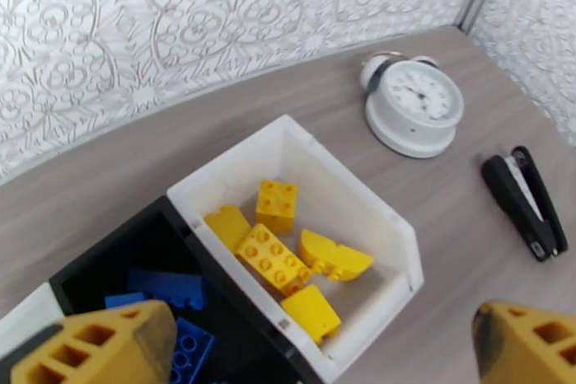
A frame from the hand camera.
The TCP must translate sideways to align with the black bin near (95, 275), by seventeen centimetres to the left.
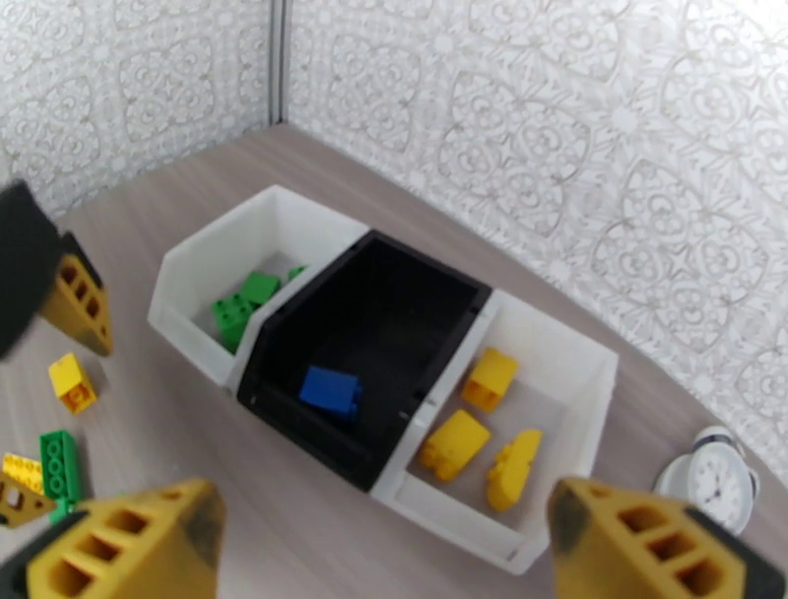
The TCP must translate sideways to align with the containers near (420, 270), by two centimetres to the right.
